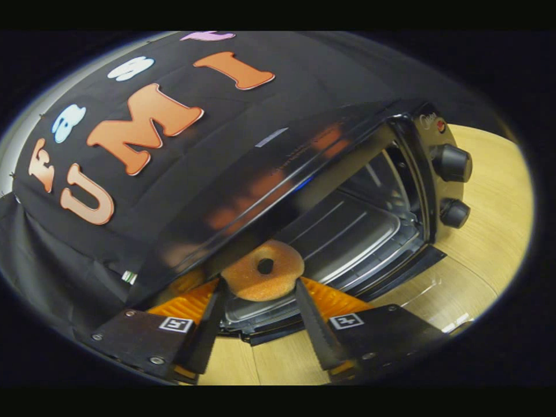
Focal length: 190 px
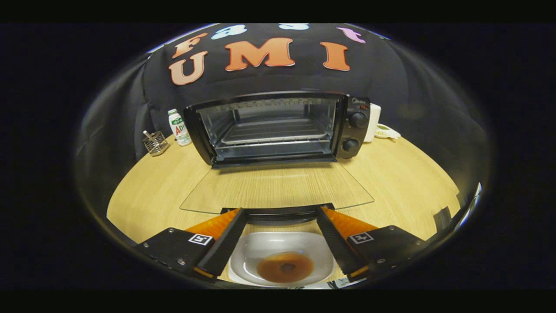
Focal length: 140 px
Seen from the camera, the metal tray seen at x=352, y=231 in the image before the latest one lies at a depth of 22.8cm.
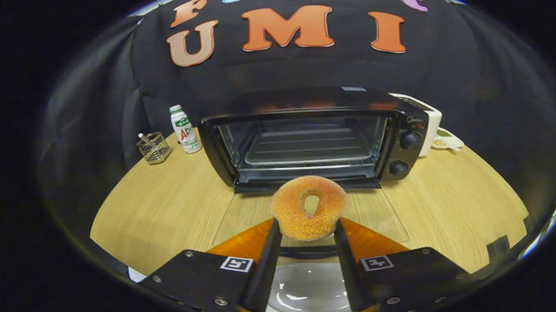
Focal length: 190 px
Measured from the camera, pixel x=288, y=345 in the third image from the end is 20.4cm away.
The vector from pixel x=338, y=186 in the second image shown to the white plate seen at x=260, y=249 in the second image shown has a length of 21.1cm.
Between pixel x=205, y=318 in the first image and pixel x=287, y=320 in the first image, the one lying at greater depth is pixel x=287, y=320 in the first image.
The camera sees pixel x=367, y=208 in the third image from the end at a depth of 23.4cm.
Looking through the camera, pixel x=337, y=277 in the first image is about 21.4cm away.
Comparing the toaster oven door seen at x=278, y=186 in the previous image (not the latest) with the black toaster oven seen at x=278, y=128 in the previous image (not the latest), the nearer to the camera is the toaster oven door.
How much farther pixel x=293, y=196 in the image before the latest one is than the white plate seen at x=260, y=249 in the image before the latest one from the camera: 9.0cm.
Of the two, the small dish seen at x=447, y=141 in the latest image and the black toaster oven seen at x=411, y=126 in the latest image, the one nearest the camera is the black toaster oven.
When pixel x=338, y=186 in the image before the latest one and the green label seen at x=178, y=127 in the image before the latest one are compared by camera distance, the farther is the green label seen at x=178, y=127 in the image before the latest one.
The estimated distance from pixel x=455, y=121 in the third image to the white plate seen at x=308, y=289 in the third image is 119.0cm.
